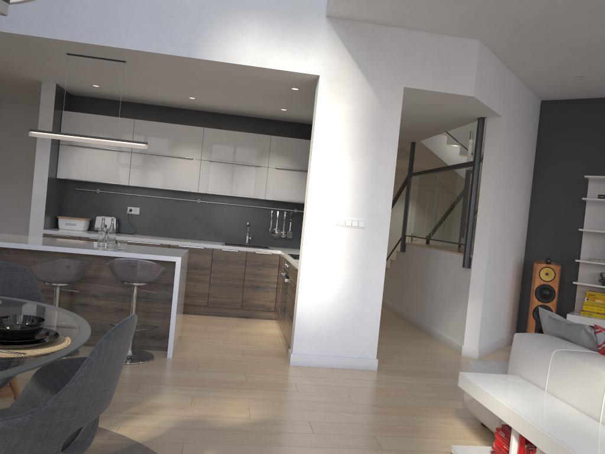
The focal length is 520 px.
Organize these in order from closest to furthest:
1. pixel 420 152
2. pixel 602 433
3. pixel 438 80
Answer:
pixel 602 433, pixel 438 80, pixel 420 152

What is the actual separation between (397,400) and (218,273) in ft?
9.72

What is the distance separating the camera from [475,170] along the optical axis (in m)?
5.50

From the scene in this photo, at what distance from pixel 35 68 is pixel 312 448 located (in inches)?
179

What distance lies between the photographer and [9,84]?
244 inches

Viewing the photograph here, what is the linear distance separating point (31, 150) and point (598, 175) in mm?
7508

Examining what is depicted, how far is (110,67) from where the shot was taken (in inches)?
193

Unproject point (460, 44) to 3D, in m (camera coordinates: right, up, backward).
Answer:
(1.40, 1.62, -4.64)

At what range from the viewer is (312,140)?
452cm

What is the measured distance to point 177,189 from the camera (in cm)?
637

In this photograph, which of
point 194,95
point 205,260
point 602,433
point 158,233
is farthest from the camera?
point 158,233

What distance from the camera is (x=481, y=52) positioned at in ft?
15.5

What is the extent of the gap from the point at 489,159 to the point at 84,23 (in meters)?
3.99

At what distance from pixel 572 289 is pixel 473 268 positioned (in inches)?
63.2

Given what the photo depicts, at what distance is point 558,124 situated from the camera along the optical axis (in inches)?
250

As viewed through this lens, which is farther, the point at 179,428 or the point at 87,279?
the point at 87,279

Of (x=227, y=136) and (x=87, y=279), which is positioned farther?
(x=227, y=136)

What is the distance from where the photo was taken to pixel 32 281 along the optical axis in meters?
2.74

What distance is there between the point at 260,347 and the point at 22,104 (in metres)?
5.26

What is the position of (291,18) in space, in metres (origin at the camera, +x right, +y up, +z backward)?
(-0.09, 1.76, -4.43)

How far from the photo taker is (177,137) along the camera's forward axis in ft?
20.8

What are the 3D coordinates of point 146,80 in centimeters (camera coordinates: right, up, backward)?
(-158, 148, -531)

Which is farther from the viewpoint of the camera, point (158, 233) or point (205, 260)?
point (158, 233)
